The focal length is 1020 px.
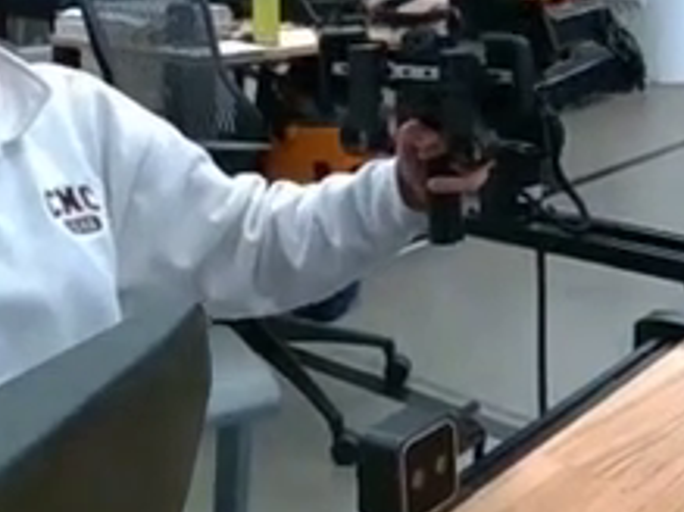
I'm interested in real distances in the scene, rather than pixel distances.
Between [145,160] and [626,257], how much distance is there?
0.418 meters

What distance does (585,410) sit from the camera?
0.615 metres

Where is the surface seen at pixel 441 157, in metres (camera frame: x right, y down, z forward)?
(0.080, -0.078, 0.784)

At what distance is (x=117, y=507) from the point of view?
89mm

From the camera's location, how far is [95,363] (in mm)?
89

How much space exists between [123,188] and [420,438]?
437mm

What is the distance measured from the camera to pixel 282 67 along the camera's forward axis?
3.219m

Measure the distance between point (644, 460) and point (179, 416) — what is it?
0.501 metres

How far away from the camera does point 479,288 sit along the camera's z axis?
310.4cm

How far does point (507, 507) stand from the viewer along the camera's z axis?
51.3 centimetres

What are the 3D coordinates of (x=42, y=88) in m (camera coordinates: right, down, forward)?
(-0.230, -0.132, 0.809)

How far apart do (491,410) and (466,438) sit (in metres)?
1.860

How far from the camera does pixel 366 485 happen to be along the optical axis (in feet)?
1.600

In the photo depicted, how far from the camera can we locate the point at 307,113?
128.67 inches

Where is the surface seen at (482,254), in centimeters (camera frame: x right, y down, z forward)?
(48.9, -1.0, 343.7)

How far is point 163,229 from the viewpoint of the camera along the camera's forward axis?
2.829 feet
